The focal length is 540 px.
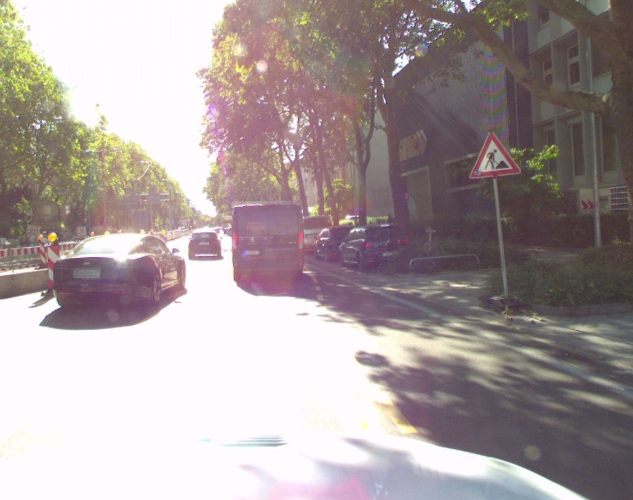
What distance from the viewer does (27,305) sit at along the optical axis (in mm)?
10482

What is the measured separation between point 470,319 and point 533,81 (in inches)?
230

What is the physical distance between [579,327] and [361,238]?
32.9ft

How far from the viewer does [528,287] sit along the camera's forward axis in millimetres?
9809

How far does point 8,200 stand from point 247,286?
2089 inches

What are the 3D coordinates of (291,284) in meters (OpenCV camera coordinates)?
(-0.77, 0.88, 14.49)

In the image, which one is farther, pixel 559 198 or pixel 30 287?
pixel 559 198

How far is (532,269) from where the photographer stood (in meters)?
10.5

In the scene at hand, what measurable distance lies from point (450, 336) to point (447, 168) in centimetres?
1113

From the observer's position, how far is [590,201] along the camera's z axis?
20.8 meters

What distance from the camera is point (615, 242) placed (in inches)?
438

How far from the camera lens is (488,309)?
9778mm

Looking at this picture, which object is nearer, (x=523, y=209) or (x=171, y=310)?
(x=171, y=310)

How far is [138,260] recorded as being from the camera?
9536 mm

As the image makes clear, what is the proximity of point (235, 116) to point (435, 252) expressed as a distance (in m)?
22.6

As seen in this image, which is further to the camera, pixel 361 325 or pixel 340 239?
pixel 340 239

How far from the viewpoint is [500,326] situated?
8.55 meters

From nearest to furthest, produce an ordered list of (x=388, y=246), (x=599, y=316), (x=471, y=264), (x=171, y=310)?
(x=599, y=316) < (x=171, y=310) < (x=471, y=264) < (x=388, y=246)

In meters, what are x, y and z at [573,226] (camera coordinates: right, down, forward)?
(8.38, -0.84, 19.79)

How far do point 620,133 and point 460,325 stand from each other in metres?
4.91

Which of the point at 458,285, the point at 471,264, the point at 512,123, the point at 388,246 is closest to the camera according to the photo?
the point at 458,285

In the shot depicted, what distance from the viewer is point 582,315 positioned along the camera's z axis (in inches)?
349

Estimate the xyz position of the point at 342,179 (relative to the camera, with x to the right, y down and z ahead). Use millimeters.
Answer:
(2484, -8185, 64030)
